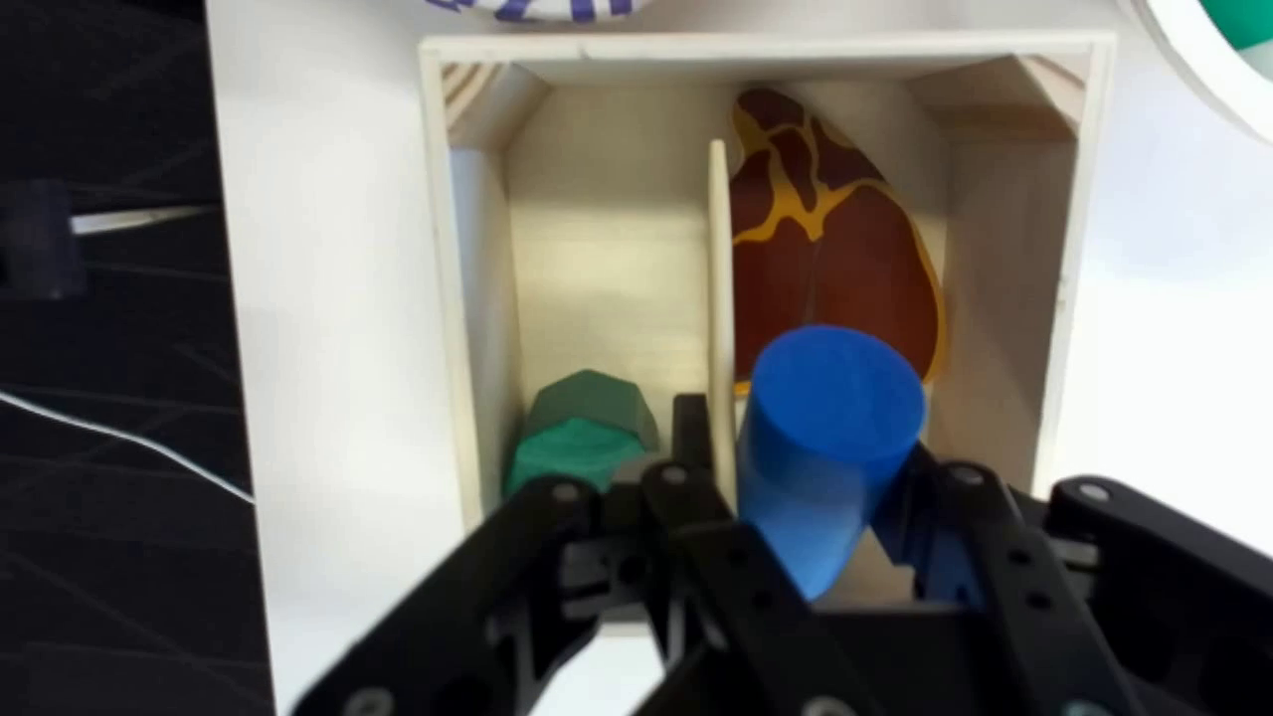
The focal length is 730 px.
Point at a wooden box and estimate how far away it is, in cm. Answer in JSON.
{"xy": [577, 120], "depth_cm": 20.3}
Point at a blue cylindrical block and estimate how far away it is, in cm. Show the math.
Location: (832, 421)
Edge pixels: (746, 413), (884, 493)
Apparent size = sqrt((884 - 746)**2 + (493 - 413)**2) = 160 px
Actual size ~ 2.9 cm
Distance = focal length * actual size / apparent size = 730 * 2.9 / 160 = 13.2 cm
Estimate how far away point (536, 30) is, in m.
0.193
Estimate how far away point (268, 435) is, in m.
0.227
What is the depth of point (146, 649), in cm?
104.5
